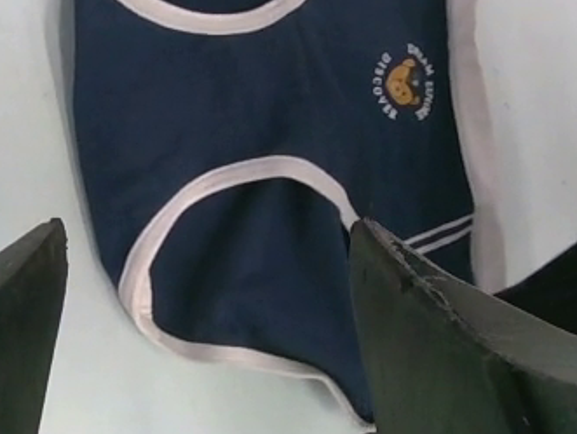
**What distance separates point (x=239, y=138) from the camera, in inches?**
11.1 in from the camera.

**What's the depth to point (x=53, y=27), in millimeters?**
Approximately 236 mm.

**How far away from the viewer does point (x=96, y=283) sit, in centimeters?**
Depth: 25.1 cm.

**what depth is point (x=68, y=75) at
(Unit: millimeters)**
Close to 240 mm.

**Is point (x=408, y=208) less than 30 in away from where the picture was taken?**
Yes.

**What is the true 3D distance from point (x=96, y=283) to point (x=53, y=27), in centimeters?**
~9.6 cm

